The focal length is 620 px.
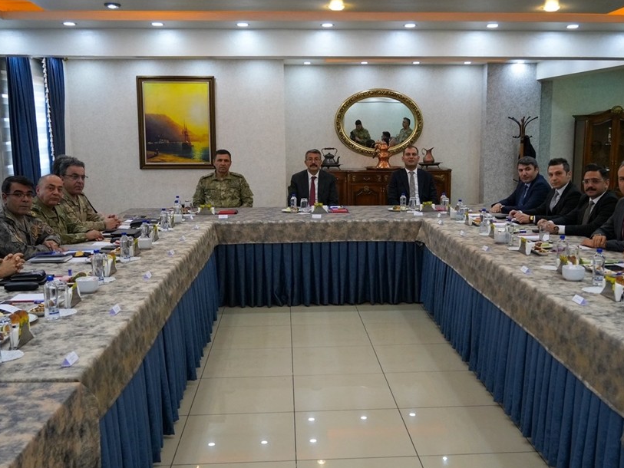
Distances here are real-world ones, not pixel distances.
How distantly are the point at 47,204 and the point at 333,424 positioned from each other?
107 inches

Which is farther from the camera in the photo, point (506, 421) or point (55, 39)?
point (55, 39)

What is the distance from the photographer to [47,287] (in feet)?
8.31

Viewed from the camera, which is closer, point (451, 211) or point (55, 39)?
point (451, 211)

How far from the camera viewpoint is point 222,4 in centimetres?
574

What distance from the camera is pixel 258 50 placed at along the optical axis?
23.4 feet

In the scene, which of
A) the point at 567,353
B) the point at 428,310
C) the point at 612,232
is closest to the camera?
the point at 567,353

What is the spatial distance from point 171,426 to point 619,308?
7.00ft

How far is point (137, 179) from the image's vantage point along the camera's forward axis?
848cm

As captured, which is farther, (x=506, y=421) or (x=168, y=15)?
(x=168, y=15)

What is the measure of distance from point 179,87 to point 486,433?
642 cm

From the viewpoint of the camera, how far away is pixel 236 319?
5086 mm

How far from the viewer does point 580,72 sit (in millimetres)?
8198

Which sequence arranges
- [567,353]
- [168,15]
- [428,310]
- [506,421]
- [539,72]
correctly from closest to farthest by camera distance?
1. [567,353]
2. [506,421]
3. [428,310]
4. [168,15]
5. [539,72]

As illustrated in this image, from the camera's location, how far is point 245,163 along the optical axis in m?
8.31

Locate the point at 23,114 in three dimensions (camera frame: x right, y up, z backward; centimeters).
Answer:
(-326, 136, -729)

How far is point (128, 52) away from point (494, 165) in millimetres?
5163

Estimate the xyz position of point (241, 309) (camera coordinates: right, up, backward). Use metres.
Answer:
(-0.59, -0.64, -5.37)

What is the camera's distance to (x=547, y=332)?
2684 mm

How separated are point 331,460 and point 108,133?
6.59 meters

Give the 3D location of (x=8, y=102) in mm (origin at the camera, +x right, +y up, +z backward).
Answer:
(-3430, 1499, -7314)

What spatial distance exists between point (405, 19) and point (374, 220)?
8.07 feet

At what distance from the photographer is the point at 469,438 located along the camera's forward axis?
3.01 metres
